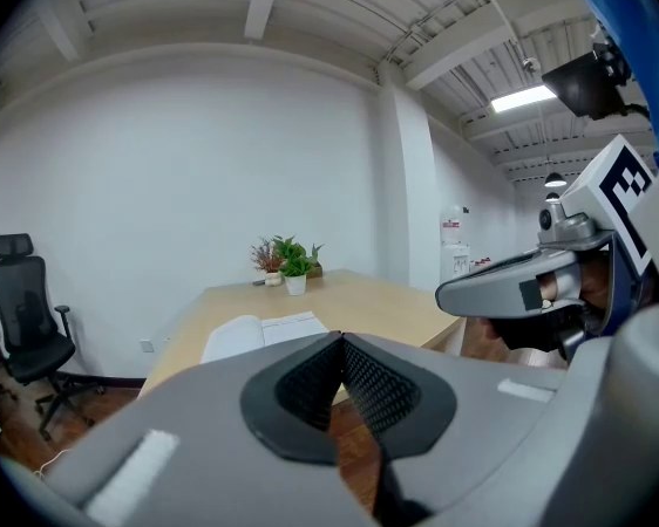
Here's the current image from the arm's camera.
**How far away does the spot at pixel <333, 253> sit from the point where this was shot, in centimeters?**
140.0

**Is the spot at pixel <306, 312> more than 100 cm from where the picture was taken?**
no

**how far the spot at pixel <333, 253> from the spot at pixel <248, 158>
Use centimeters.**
94.4

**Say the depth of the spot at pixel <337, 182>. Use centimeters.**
134.1

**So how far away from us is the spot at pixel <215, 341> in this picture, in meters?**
0.436

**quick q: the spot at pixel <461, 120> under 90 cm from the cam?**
no

